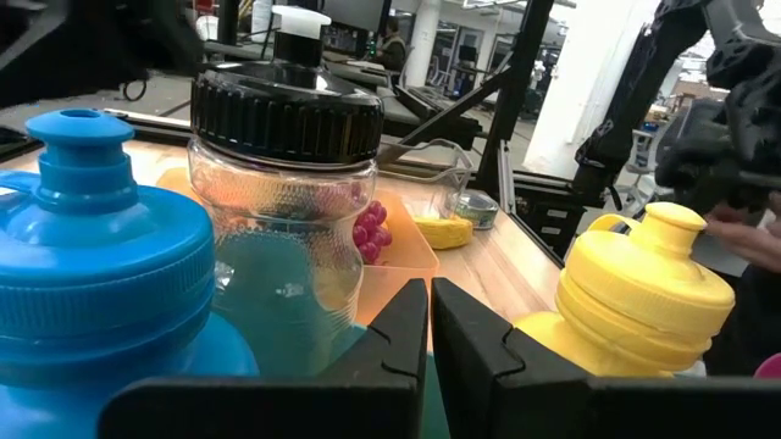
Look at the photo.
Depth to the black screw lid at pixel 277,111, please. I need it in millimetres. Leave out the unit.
118
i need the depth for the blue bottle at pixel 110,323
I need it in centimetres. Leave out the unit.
7.7
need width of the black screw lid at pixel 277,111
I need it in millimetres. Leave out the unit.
32
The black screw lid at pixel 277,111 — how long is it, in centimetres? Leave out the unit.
6.2
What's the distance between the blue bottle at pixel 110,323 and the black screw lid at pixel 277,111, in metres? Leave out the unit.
0.070
